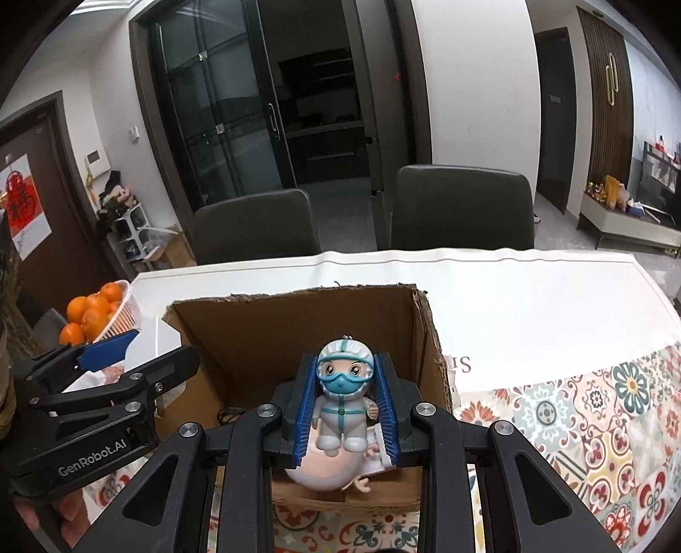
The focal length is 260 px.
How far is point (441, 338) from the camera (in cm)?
32.4
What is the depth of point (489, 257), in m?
0.43
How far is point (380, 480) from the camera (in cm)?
19.7
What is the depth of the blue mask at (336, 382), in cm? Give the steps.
True size ≈ 1.7 cm
Opposite edges: (320, 380), (361, 387)
Size in pixels = sqrt((361 - 320)^2 + (387 - 380)^2) = 42 px
Depth = focal length * true size / size in pixels = 260 * 1.7 / 42 = 10.5 cm
